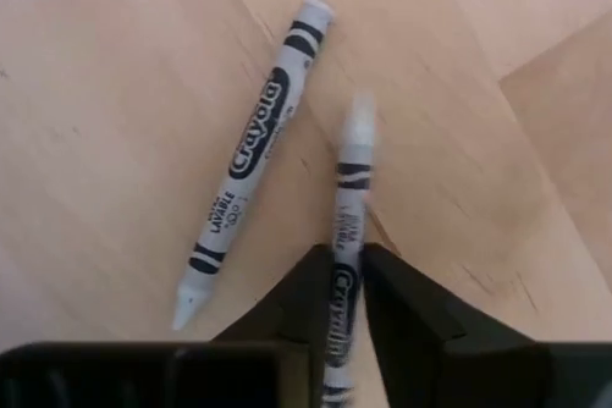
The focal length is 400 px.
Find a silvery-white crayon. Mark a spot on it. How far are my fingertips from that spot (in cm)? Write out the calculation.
Where the fingertips would meet: at (352, 258), depth ≈ 10.9 cm
Silvery-white crayon: at (281, 92), depth ≈ 9.2 cm
Ahead = object depth - fingertip depth = 9.2 - 10.9 = -1.7 cm
Right of the fingertips ≈ -1.8 cm
Down from the fingertips ≈ -4.1 cm
Straight-line distance = √(ahead² + right² + down²) = √((-1.7)² + (-1.8)² + (-4.1)²) = 4.8 cm
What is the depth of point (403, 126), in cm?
9.8
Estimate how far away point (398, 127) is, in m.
0.098
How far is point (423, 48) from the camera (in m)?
0.096
